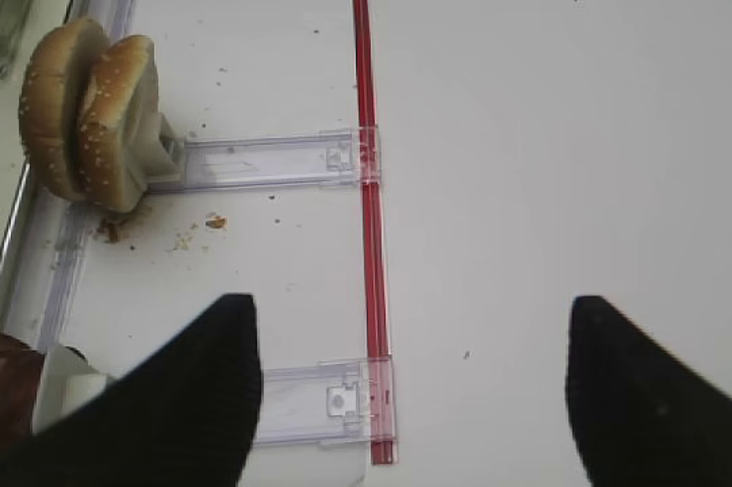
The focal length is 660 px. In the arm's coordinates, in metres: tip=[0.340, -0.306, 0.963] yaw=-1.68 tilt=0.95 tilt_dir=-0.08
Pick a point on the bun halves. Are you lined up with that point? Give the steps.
Bun halves: at (84, 110)
Going straight down, the gripper lands at: (425, 479)
Offset right in the image ≈ -0.136 m
Offset up in the image ≈ 0.126 m
Image right, in the arm's axes = (cos(yaw), sin(yaw)) = (cos(-1.68), sin(-1.68)) = (-0.109, -0.994)
Image up, in the arm's axes = (-sin(yaw), cos(yaw)) = (0.994, -0.109)
Move = offset right × image right + offset up × image up = -0.136 × (-0.109, -0.994) + 0.126 × (0.994, -0.109) = (0.140, 0.121) m
New position = tip + move = (0.340, -0.306) + (0.140, 0.121) = (0.480, -0.185) m
Length of the move = √(0.140² + 0.121²) = 0.185 m
Lined up (within 0.02 m)? 0.185 ≥ 0.02, so no
